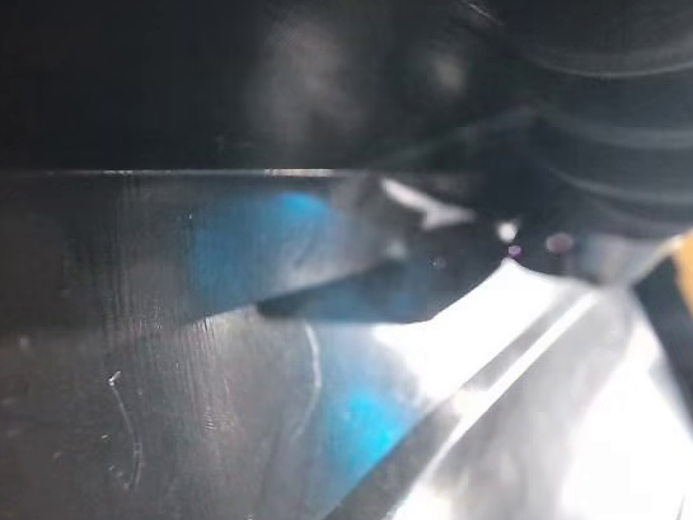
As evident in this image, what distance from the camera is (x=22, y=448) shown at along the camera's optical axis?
0.209ft

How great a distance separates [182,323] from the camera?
86 mm

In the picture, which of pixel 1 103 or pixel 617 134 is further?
pixel 617 134

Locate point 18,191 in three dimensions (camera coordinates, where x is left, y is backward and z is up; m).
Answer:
(0.061, -0.074, 0.013)

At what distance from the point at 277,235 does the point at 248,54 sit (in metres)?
0.043

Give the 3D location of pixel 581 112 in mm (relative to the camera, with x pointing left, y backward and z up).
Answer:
(-65, -108, 41)

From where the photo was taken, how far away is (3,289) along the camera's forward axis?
6.8cm

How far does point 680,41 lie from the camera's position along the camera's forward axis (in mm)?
76

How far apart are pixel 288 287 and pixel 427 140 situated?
69 millimetres

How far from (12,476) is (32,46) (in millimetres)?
70

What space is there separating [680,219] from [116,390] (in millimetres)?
171

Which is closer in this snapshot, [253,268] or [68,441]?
[68,441]

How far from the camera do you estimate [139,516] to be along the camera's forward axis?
70 millimetres

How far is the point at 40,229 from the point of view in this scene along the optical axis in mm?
75

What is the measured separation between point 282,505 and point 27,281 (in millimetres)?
69

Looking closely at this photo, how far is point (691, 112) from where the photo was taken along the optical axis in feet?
0.287

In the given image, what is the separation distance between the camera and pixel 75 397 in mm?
71

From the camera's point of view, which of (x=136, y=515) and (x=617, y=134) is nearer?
(x=136, y=515)

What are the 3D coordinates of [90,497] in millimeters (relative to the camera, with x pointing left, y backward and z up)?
(45, -67, -42)

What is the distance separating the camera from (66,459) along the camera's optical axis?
67mm
